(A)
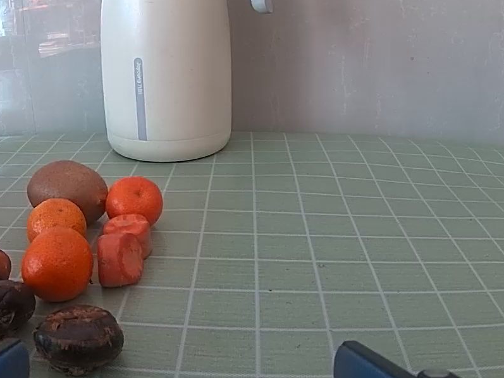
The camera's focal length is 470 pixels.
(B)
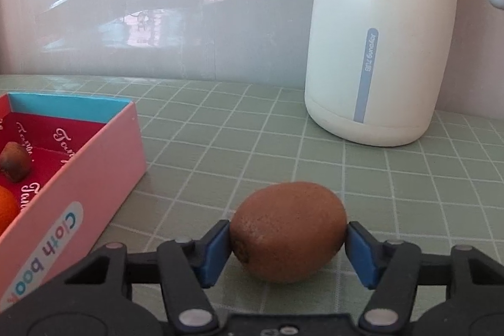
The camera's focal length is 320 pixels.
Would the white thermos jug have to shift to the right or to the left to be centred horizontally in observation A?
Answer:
Right
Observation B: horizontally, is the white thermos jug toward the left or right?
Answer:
Right
